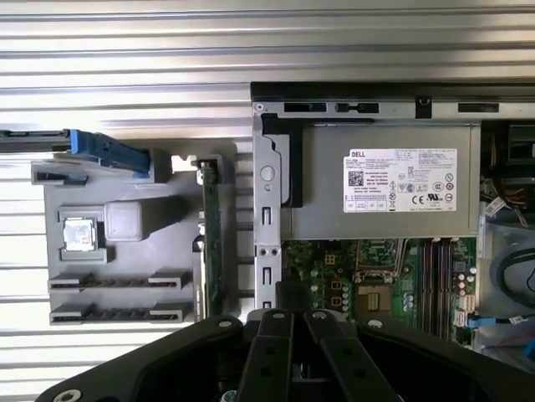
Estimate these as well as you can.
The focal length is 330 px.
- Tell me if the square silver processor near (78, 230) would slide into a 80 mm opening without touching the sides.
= Yes.
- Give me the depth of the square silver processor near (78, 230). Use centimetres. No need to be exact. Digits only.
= 36
